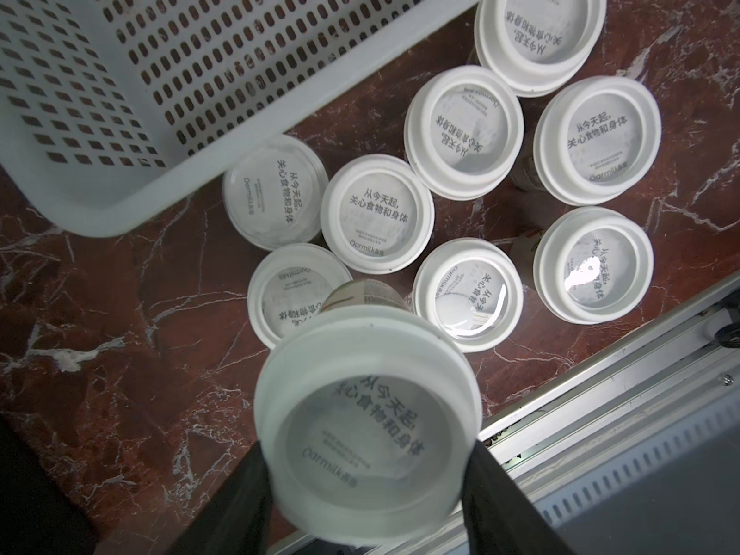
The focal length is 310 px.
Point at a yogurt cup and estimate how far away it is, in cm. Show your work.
Location: (275, 186)
Endpoints: (235, 227), (323, 167)
Span in pixels = √((323 − 235)² + (227 − 167)²) = 107 px
Physical span ≈ 6.9 cm
Distance = focal length × physical span / span in pixels = 310 × 6.9 / 107 = 20.0 cm
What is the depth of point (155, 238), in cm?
26.7
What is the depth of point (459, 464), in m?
0.088
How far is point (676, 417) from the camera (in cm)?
29.7
